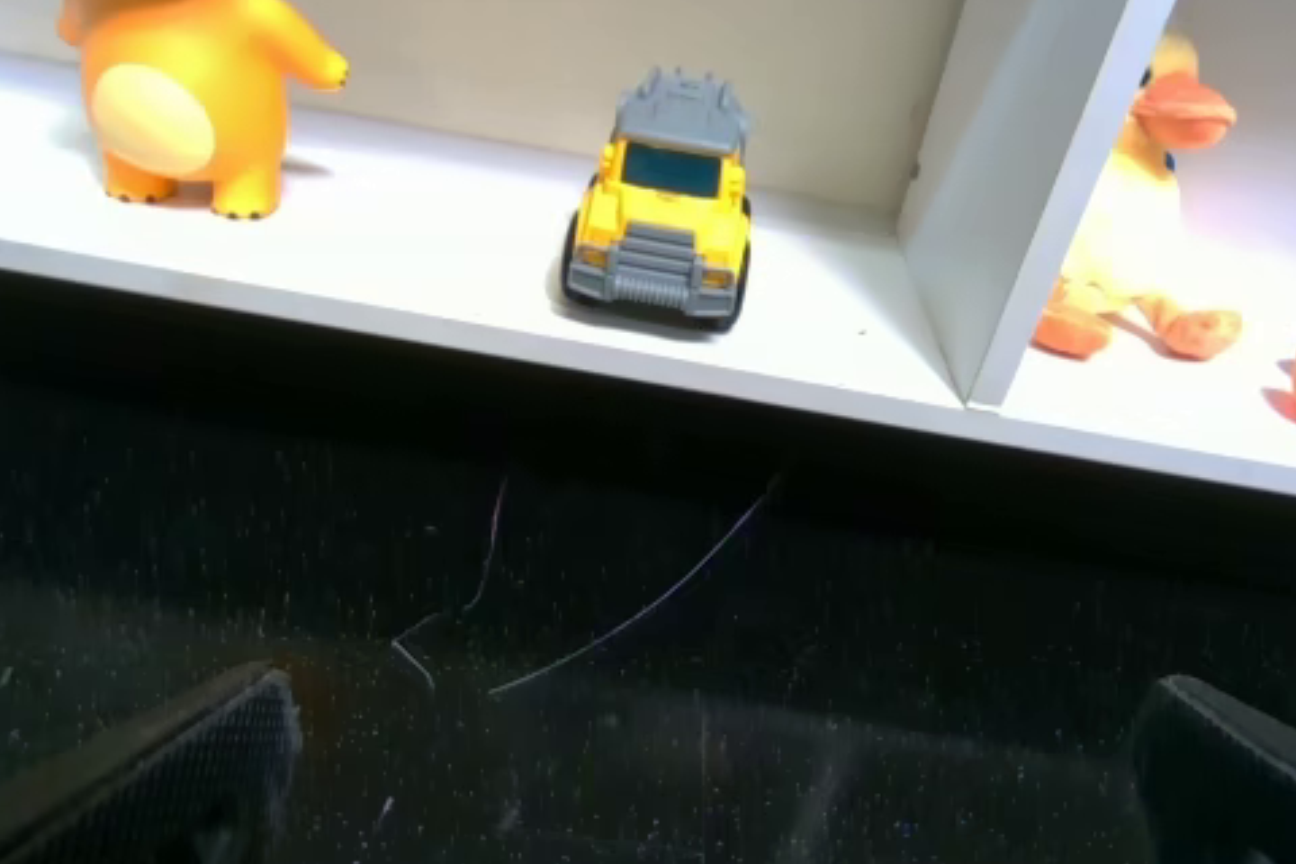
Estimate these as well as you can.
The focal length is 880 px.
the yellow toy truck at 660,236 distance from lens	28 centimetres.
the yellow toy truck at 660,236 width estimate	5 centimetres.
